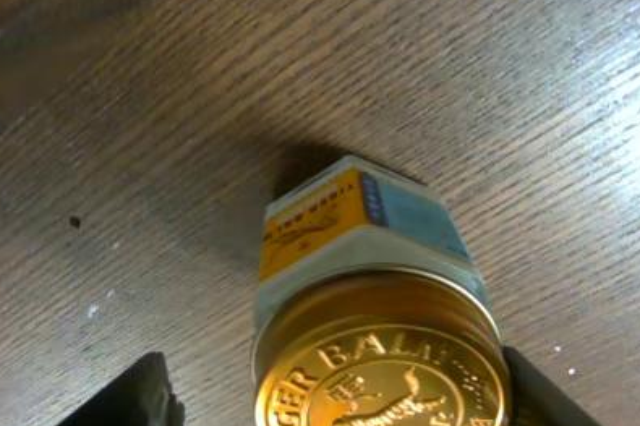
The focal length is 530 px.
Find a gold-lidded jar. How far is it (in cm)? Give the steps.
Location: (381, 374)
Endpoints: (258, 319), (491, 319)
Apparent size = 491 - 258 = 233 px
Physical size ≈ 3.5 cm
Distance = focal length · physical size / apparent size = 530 · 3.5 / 233 = 8.0 cm
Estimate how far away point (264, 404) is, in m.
0.075
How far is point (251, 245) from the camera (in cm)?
12.4
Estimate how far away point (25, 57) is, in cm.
10.4
